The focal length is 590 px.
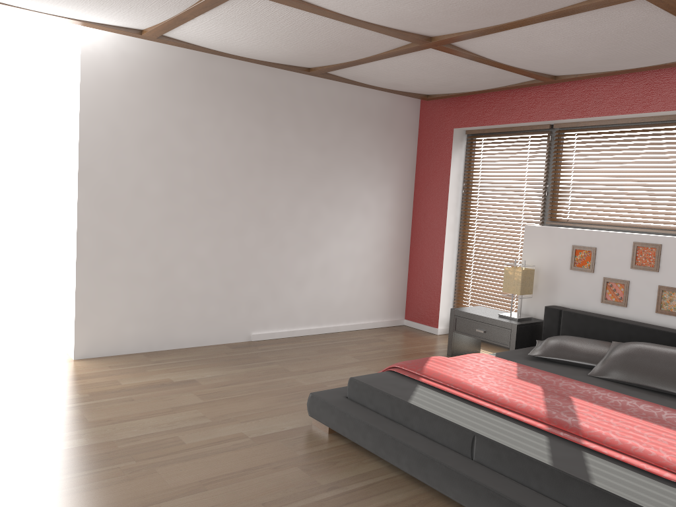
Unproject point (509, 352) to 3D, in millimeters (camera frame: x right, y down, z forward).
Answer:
(1223, 704, 4178)

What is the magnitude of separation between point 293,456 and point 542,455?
4.01 ft

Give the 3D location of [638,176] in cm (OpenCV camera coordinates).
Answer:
(235, -60, 458)

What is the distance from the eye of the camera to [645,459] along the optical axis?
2.37 meters

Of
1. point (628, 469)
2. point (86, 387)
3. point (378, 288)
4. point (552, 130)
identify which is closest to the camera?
point (628, 469)

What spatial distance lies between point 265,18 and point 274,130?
1.78m

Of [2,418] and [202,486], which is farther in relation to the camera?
[2,418]

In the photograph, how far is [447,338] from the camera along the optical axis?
19.4ft

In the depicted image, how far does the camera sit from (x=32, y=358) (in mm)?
4352

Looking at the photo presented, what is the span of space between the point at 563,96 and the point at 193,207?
3.22 meters

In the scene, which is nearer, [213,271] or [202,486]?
[202,486]

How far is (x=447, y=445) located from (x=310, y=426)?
923 mm

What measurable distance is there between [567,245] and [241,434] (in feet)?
10.0

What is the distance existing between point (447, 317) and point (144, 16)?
13.3 ft

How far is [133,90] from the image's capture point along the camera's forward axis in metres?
4.44

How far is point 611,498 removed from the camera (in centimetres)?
213

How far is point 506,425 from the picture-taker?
2741mm

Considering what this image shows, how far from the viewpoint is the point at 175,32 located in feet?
13.1

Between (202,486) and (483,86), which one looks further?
(483,86)

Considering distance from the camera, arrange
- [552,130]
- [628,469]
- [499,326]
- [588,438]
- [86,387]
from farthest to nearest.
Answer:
[552,130] > [499,326] > [86,387] > [588,438] > [628,469]

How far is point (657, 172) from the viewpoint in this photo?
14.6 feet

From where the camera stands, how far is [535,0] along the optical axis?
2898 mm

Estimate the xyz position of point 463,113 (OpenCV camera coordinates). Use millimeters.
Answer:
(1231, -1374, 5763)
